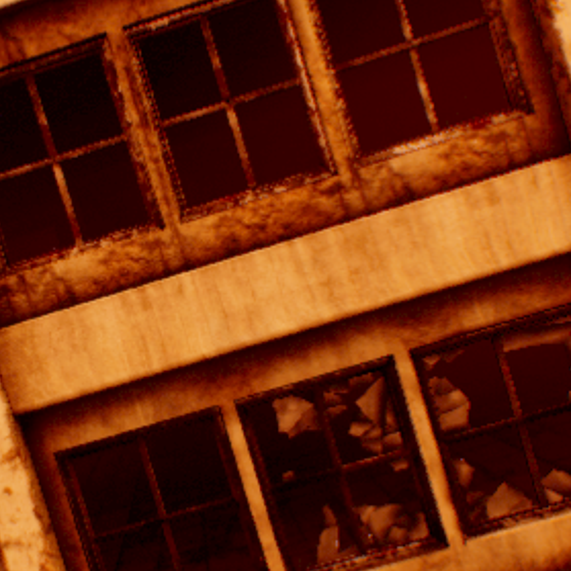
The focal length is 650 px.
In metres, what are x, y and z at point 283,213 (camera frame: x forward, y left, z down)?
(5.19, 0.06, -0.54)

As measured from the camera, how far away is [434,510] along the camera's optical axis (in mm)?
5354

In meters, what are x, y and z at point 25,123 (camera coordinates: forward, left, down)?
(8.16, 3.40, -2.11)

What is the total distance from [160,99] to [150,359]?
5.47m

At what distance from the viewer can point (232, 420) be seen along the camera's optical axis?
16.7ft

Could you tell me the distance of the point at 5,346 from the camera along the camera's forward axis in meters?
4.71

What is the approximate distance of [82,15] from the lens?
4.97 meters

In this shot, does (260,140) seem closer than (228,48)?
No

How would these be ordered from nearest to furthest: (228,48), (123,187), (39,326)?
(39,326) → (228,48) → (123,187)

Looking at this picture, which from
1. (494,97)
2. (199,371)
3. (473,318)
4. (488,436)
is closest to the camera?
(199,371)

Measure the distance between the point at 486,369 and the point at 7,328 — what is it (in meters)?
10.1

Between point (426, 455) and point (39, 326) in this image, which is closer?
point (39, 326)

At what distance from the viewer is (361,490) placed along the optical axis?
825cm

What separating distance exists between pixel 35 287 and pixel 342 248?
2.38 metres

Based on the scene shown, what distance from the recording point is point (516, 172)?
17.5 feet

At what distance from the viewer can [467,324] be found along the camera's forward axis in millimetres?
5397

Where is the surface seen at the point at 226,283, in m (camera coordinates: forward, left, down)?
(4.99, 0.48, -0.01)

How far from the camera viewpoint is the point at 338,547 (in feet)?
22.2

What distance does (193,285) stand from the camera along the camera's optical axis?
4946mm

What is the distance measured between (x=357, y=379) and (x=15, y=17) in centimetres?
962

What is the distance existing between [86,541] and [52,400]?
1.22 metres

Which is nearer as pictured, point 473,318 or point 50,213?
point 473,318

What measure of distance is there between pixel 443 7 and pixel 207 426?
7.90m
